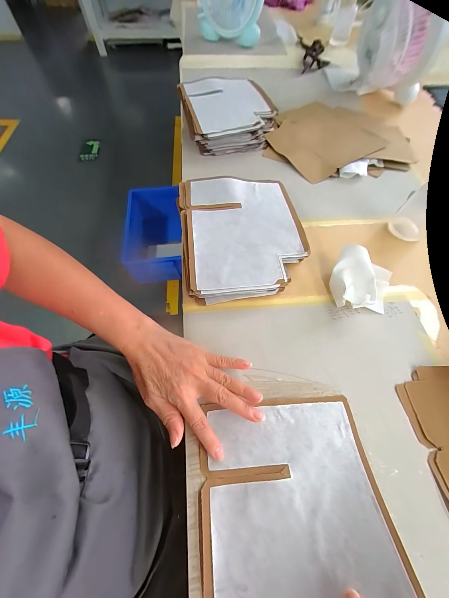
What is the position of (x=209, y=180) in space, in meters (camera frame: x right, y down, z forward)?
(-0.030, -0.231, 0.454)

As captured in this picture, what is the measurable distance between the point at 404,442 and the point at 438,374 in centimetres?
10.4

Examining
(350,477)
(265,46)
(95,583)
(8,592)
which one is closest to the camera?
(8,592)

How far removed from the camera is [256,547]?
236mm

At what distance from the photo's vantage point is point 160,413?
0.269 metres

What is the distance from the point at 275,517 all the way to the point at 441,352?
1.036 ft

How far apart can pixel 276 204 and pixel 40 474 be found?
45.8 cm

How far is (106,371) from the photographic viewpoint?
34.4 centimetres

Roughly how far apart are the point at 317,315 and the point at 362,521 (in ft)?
0.782

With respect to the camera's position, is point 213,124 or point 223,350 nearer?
point 223,350

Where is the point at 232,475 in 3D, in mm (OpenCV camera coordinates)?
(9, 200, 264)

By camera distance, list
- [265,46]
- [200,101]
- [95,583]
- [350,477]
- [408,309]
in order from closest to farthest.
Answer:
1. [95,583]
2. [350,477]
3. [408,309]
4. [200,101]
5. [265,46]

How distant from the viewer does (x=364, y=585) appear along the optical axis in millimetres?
213

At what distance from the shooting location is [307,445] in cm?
27.9

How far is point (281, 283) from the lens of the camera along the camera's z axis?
1.165 ft

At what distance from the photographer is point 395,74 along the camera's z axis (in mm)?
621

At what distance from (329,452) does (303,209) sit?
44.9cm

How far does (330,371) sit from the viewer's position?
324 millimetres

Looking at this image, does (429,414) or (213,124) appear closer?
(429,414)

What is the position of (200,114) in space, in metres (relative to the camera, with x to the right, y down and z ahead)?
(-0.066, -0.506, 0.640)

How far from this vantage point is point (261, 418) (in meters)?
0.269

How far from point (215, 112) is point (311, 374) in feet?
2.318

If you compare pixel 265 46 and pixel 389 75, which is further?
pixel 265 46
